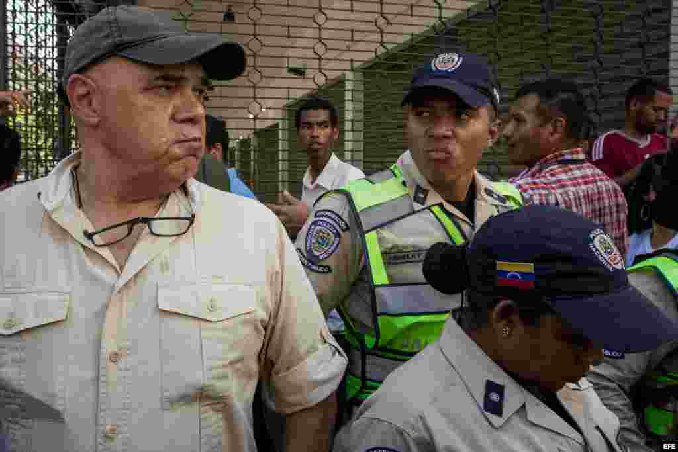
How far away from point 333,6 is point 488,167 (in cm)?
373

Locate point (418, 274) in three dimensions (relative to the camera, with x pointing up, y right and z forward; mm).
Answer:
(-162, 263, 2232)

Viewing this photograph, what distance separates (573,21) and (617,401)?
5.71 metres

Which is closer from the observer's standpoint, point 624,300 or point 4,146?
point 624,300

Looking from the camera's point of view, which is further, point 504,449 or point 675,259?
point 675,259

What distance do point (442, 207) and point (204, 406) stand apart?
112 cm

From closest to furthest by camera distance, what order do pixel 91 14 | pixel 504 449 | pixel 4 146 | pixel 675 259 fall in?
pixel 504 449
pixel 675 259
pixel 4 146
pixel 91 14

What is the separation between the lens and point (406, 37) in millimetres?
8062

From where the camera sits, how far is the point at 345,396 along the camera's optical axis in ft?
7.66

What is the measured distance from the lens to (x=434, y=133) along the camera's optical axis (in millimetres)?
2359

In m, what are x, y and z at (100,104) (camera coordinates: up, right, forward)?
(0.31, -0.60, 1.71)

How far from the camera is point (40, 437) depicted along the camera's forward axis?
161 centimetres

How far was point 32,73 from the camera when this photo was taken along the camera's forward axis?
5.91m

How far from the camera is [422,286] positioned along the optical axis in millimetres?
2225

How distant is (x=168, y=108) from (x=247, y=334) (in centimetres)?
61

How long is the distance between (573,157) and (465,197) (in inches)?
48.2

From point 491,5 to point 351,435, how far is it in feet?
15.2

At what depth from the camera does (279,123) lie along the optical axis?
10.5 metres

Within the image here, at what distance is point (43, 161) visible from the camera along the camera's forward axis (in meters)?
5.75

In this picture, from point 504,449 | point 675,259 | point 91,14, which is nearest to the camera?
point 504,449

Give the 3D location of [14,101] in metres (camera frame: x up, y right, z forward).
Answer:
(0.71, -1.85, 3.87)

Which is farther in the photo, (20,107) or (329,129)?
(329,129)

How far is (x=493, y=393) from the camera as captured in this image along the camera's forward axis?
1.62 m
